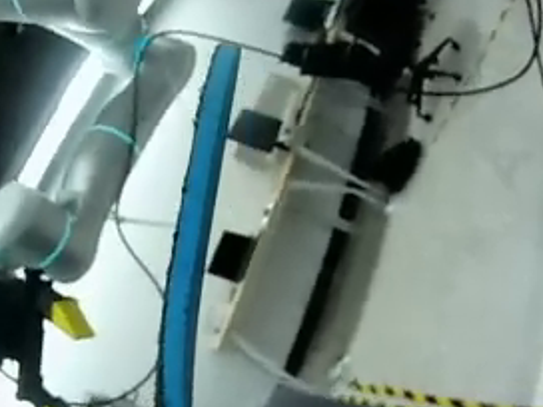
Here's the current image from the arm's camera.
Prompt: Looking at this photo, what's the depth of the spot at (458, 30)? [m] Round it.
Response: Around 2.7 m.

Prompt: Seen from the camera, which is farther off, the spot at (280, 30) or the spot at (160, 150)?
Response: The spot at (280, 30) sits farther back.

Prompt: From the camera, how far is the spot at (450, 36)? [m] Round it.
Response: Estimated at 2.8 m.

